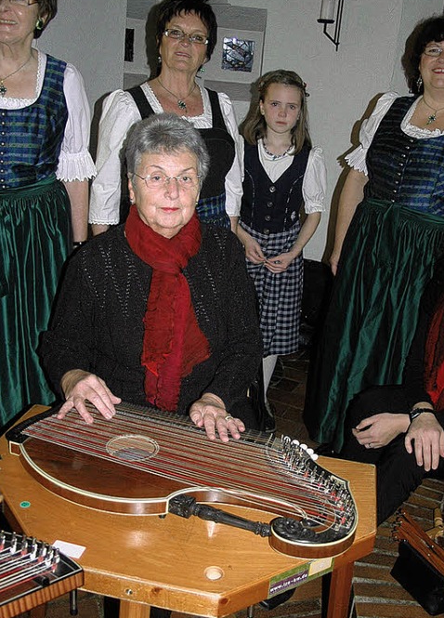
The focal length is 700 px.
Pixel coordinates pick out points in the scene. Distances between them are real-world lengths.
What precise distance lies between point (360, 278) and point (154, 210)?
1.04 metres

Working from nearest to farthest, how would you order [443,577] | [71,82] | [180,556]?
[180,556] < [443,577] < [71,82]

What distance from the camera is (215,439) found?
144 centimetres

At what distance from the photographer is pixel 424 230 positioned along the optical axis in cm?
229

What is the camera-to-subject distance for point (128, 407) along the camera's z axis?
1.53 meters

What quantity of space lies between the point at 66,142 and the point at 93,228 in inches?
11.6

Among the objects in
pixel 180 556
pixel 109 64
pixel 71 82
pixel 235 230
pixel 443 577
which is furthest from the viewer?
pixel 109 64

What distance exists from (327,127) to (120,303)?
2.93 meters

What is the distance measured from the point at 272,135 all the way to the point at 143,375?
1384mm

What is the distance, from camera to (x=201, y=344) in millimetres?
1780

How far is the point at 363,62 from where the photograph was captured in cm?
404

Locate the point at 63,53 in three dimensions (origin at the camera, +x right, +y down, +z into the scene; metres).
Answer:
(-0.73, -1.18, 3.28)

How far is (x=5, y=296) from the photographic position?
219 centimetres

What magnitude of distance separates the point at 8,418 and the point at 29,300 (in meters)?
0.40

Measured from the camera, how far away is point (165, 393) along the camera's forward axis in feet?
5.66

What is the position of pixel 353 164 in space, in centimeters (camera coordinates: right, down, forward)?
(49, -54, 261)

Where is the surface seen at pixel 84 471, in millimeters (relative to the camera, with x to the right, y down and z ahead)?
(-252, 300, 1293)

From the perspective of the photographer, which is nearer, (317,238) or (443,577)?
(443,577)

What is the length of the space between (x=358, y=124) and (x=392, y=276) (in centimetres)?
201

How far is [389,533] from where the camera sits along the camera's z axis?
78.5 inches

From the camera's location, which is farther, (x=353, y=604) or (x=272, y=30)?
(x=272, y=30)

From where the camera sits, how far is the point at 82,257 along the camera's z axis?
1722 mm

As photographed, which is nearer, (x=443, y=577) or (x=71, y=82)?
(x=443, y=577)
